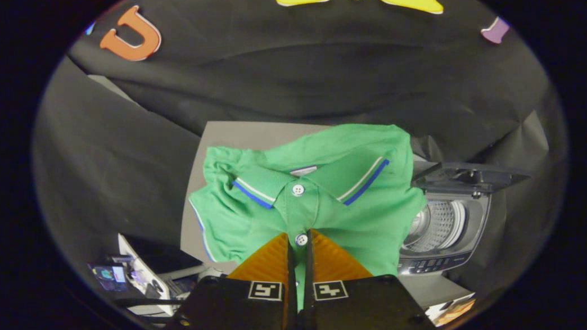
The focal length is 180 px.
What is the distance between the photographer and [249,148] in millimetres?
311

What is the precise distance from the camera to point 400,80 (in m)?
0.506

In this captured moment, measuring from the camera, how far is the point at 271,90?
2.226 feet

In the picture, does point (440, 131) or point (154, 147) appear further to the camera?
point (440, 131)

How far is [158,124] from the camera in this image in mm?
714

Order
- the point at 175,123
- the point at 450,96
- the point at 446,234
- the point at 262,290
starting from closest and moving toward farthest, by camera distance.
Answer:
the point at 262,290
the point at 446,234
the point at 450,96
the point at 175,123

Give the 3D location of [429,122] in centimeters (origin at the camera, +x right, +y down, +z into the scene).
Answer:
(75.2, -27.6, 79.4)

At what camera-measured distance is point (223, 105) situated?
31.48 inches

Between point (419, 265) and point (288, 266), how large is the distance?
0.515 metres

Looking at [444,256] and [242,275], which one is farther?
[444,256]

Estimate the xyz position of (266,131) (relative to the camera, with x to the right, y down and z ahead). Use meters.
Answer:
(-0.047, -0.068, 0.315)

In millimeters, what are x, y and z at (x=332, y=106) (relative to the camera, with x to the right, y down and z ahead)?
(176, -308, 792)

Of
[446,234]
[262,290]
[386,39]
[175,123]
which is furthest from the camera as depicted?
[175,123]

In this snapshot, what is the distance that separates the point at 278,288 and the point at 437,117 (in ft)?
3.470

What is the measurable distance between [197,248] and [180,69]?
2.184 feet

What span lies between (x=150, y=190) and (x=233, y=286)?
93.5cm

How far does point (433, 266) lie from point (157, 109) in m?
1.331

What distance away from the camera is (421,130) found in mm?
919

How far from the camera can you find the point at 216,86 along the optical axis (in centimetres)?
63.7

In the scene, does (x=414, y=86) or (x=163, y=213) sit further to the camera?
(x=163, y=213)

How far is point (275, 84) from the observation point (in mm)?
635

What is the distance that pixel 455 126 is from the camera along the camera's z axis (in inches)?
27.13

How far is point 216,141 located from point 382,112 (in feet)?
2.570
